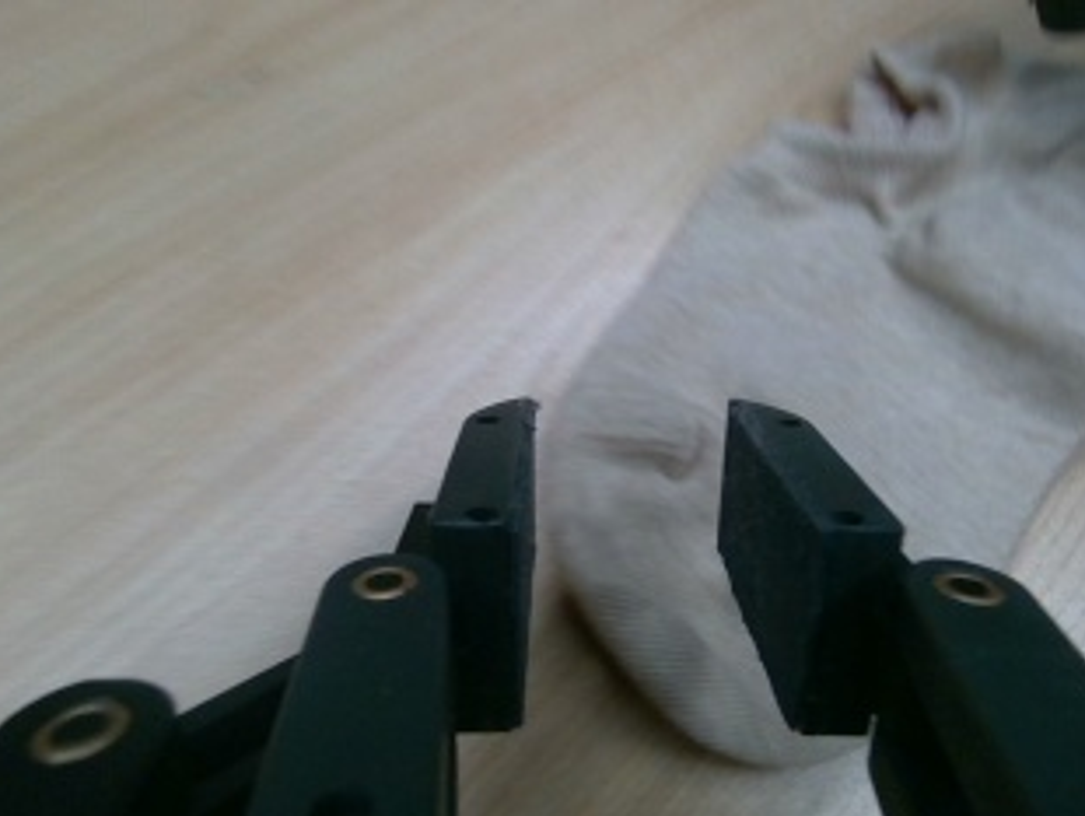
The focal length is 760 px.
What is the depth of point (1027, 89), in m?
0.167
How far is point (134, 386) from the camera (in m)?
0.137
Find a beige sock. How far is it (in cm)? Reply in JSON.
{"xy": [904, 281], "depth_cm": 14.8}
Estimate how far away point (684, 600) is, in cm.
11.3
